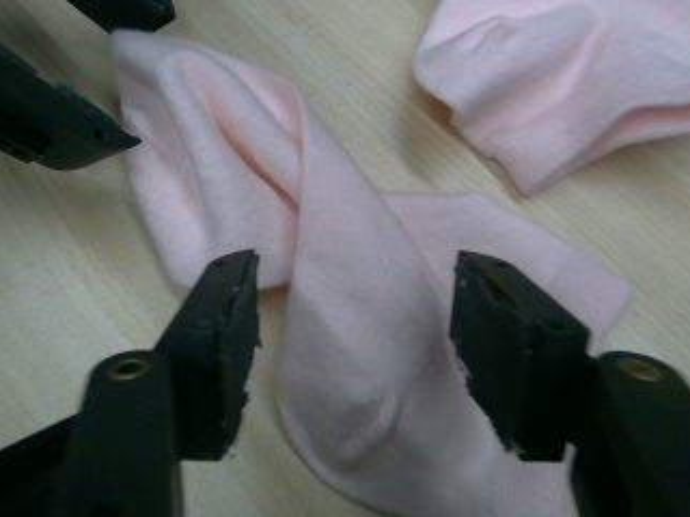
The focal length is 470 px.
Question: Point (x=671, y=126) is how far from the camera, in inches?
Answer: Looking through the camera, point (x=671, y=126) is about 4.8 inches away.

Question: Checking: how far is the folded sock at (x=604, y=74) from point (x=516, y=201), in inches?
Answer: Going straight from the folded sock at (x=604, y=74) to point (x=516, y=201) covers 1.5 inches.

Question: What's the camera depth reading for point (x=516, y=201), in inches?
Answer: The depth of point (x=516, y=201) is 5.4 inches.

